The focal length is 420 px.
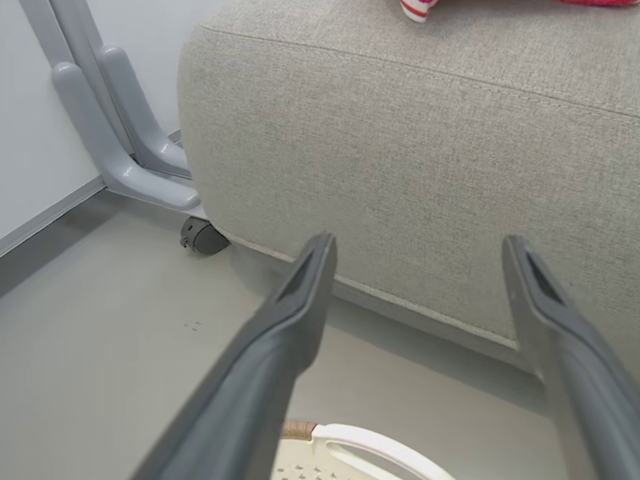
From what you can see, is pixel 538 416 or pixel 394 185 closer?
pixel 394 185

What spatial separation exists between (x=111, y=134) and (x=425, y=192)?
52.0cm

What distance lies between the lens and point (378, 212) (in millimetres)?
327

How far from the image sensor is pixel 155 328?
548 mm

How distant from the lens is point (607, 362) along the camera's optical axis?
0.06 meters

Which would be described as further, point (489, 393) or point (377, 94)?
point (489, 393)

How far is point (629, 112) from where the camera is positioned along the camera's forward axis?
21.5cm

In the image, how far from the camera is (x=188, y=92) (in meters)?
0.40

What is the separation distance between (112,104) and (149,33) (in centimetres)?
12.3

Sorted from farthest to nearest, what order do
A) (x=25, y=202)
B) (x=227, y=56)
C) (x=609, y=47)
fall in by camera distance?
(x=25, y=202) → (x=227, y=56) → (x=609, y=47)

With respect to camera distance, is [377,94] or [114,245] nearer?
[377,94]

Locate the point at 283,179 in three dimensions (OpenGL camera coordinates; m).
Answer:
(-0.030, 0.053, -0.369)

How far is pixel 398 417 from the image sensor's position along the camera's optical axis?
425 mm

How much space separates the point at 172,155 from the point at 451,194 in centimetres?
52.9

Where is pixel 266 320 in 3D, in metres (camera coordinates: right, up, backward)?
(-0.010, -0.015, -0.083)

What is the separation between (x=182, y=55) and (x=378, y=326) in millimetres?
352

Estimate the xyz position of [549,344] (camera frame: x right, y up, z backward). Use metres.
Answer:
(0.042, -0.020, -0.071)

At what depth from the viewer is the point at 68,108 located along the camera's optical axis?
59.3cm

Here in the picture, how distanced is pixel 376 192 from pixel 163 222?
46.2 cm

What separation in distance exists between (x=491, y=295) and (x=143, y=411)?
37.5 centimetres

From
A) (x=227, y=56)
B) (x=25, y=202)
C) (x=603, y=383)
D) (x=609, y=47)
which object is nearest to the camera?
(x=603, y=383)

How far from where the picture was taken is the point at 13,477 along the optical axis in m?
0.44

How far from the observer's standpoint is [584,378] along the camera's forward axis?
62 millimetres
